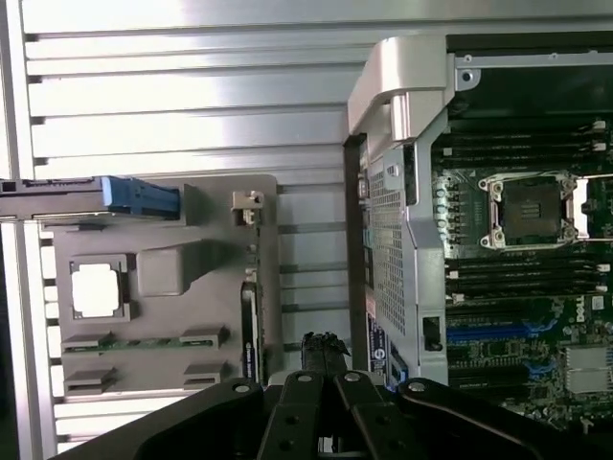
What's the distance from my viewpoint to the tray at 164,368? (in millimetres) 370mm.
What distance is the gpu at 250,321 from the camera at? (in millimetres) 299mm.
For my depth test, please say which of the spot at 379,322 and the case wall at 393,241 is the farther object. The spot at 379,322.
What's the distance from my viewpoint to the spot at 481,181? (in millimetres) 363mm.
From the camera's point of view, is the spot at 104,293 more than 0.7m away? No.
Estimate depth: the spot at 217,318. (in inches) 14.7in.
